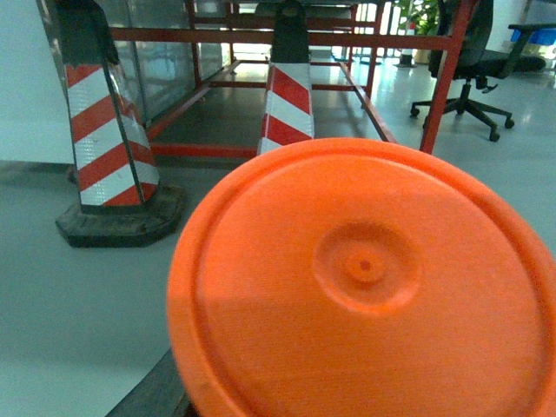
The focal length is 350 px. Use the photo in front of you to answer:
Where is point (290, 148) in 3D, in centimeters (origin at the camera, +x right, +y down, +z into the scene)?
(0.1, -1.5, 7.5)

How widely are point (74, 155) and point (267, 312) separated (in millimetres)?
1127

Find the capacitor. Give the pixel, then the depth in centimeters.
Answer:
(365, 287), 7.2 centimeters

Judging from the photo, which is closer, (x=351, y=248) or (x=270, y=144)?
(x=351, y=248)

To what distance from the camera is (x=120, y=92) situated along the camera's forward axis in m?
0.982

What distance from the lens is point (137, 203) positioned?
42.52 inches

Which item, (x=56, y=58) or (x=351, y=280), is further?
(x=56, y=58)

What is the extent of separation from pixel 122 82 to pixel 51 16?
361 millimetres

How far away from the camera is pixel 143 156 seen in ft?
3.616

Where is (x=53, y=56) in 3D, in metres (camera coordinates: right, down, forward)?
(-0.766, -0.532, 1.159)

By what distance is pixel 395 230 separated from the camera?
75 mm

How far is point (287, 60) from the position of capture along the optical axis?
37.56 inches

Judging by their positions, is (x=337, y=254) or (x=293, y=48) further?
(x=293, y=48)

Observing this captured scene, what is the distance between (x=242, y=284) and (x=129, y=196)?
3.606 ft

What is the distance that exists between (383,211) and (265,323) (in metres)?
0.035

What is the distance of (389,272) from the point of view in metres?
0.073

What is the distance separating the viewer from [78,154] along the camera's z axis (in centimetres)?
100.2

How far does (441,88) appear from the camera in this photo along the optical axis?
1231mm
